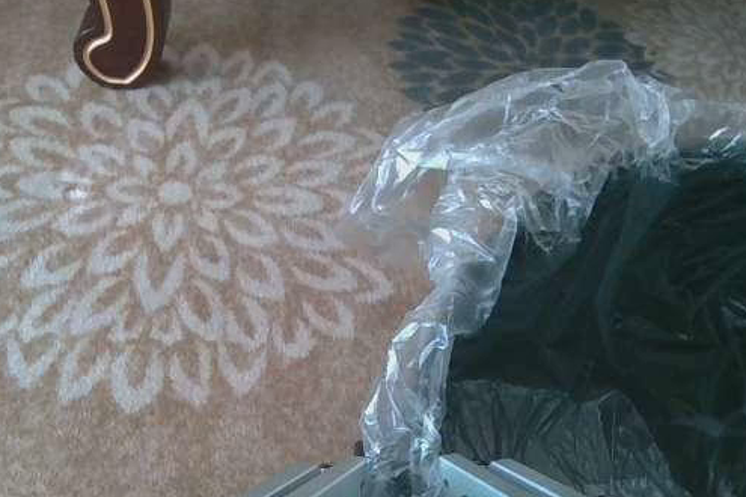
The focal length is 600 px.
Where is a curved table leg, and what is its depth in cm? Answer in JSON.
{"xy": [118, 47], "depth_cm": 58.5}
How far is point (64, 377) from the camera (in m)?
0.46
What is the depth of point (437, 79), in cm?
70.8
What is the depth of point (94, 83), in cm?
62.5
